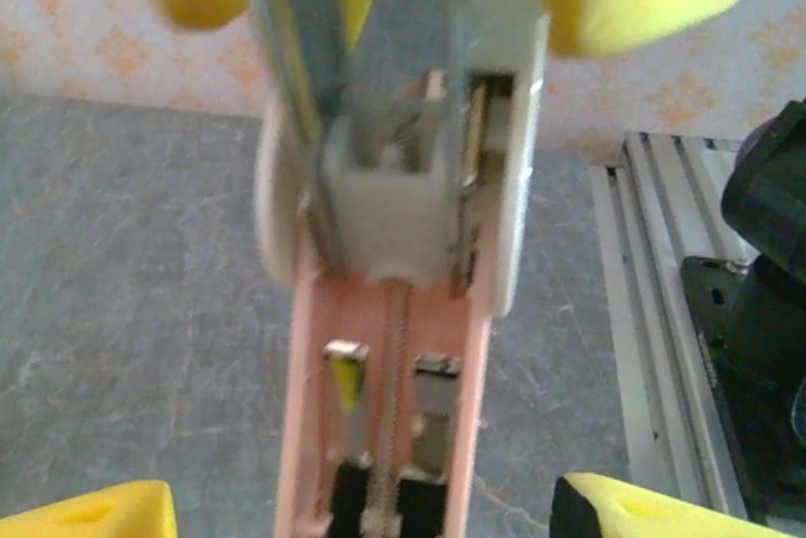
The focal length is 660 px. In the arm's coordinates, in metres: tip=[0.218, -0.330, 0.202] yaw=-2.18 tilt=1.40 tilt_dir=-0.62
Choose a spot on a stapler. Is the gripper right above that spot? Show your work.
Stapler: pixel (376, 418)
Where the gripper would land: (360, 510)
Gap right in the image ≈ 0.001 m
Gap up in the image ≈ 0.001 m
Image right, in the arm's axes = (cos(yaw), sin(yaw)) = (cos(-2.18), sin(-2.18)) = (-0.572, -0.820)
Image up, in the arm's axes = (-sin(yaw), cos(yaw)) = (0.820, -0.572)
Move = gap right × image right + gap up × image up = 0.001 × (-0.572, -0.820) + 0.001 × (0.820, -0.572) = (0.000, -0.001) m
Target = tip + move = (0.218, -0.330) + (0.000, -0.001) = (0.218, -0.331) m
Distance to move = √(0.000² + (-0.001)²) = 0.001 m
Lined up (within 0.02 m)? 0.001 < 0.02, so yes
